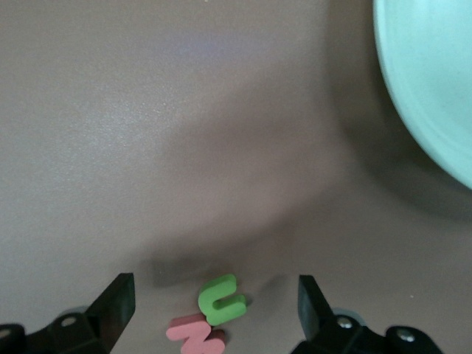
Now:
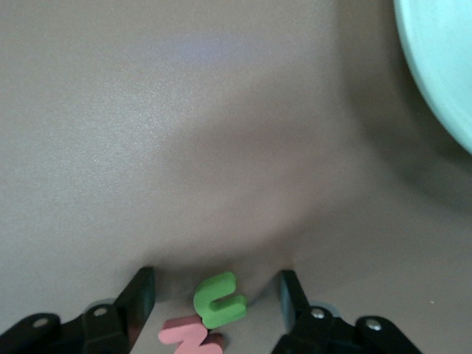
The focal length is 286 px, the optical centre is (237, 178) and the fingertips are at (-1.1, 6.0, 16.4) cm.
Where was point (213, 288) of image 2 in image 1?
[216, 288]
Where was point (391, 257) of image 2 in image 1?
[374, 256]
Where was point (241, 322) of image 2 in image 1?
[241, 319]
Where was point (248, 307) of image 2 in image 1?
[247, 306]
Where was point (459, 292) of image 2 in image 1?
[435, 287]
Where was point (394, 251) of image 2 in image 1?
[377, 250]
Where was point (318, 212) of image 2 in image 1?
[304, 208]
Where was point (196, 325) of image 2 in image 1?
[201, 323]
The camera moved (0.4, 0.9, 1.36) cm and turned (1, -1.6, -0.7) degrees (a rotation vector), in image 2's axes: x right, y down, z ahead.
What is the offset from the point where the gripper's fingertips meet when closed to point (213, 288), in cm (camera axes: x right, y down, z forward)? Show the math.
Same point in image 1: (216, 288)
Lens distortion: small, but the shift is too small to rely on once the turn is undone
Depth ~ 14.7 cm
Right of the camera = (x - centre x) * depth / focal length = (213 - 237) * 14.7 / 286 = -1.2 cm
Down from the camera = (y - centre y) * depth / focal length = (288 - 178) * 14.7 / 286 = 5.7 cm
From the fingertips = (right, down, depth) - fingertips = (-1.2, 5.7, 14.7) - (-1.1, 6.0, 16.4) = (-0.1, -0.3, -1.7) cm
Between the fingers? yes
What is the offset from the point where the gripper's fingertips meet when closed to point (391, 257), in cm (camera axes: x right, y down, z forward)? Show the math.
Same point in image 1: (374, 256)
Lens distortion: small
Without the rotation = (374, 256) rotated by (-1, 1.6, 0.7) degrees = (384, 264)
Disparity in x = 384 - 391 = -7 px, too small to triangulate
Depth ~ 14.7 cm
Right of the camera = (x - centre x) * depth / focal length = (391 - 237) * 14.7 / 286 = 7.9 cm
Down from the camera = (y - centre y) * depth / focal length = (257 - 178) * 14.7 / 286 = 4.1 cm
From the fingertips = (right, down, depth) - fingertips = (7.9, 4.1, 14.7) - (-1.1, 6.0, 16.4) = (9.0, -1.9, -1.7) cm
Between the fingers? no
